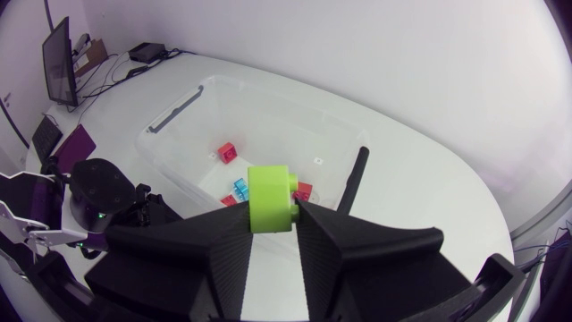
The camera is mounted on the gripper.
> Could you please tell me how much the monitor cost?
I can't tell its price from a photo.
> Tell me the distance from the viewpoint to the spot at column 273, row 108.
Depth: 30.7 cm.
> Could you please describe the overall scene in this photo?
A black gripper holds a bright green block above a pale, see-through bin on a white table. A few red and blue pieces lie in the bin, and a monitor and some cables are at the far left. A plain white wall stands behind the table.
> how much further back is the spot at column 359, row 165 compared to the lime brick seen at column 271, row 197
11.6 cm farther.
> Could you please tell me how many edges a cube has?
Twelve edges.
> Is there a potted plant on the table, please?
No, there isn't.
